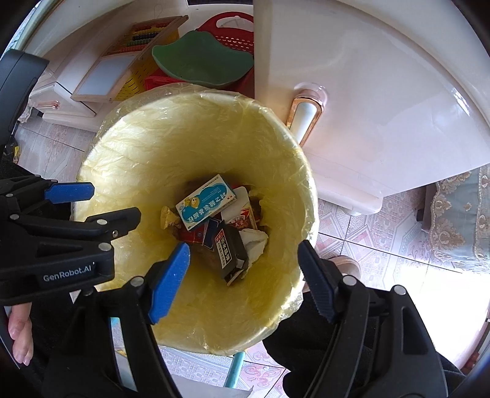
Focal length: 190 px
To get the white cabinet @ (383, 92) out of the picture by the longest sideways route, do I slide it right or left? Left
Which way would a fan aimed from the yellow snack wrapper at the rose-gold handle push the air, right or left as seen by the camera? Right
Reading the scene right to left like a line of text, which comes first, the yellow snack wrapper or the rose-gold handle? The rose-gold handle
